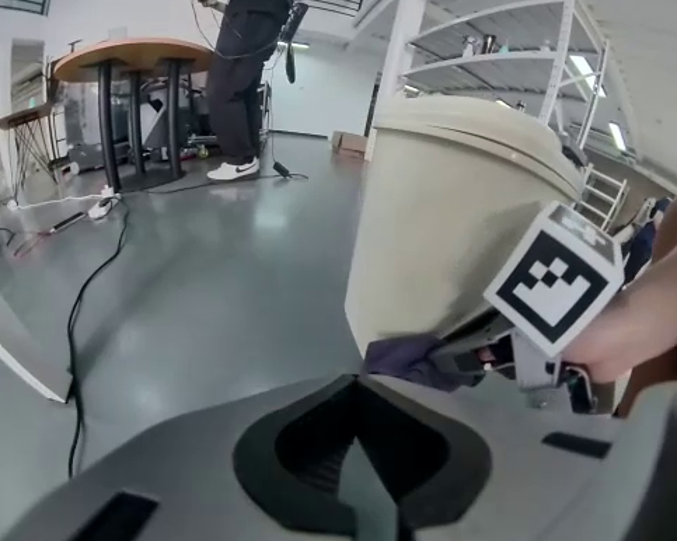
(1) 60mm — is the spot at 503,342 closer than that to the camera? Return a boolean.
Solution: False
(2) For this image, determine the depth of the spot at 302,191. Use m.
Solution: ~1.156m.
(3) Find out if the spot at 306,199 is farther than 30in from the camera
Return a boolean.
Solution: True
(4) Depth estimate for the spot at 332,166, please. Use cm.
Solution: ~194.9cm.
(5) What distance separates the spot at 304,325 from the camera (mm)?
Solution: ~433mm.
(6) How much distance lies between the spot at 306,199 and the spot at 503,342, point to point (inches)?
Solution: ~41.7in.
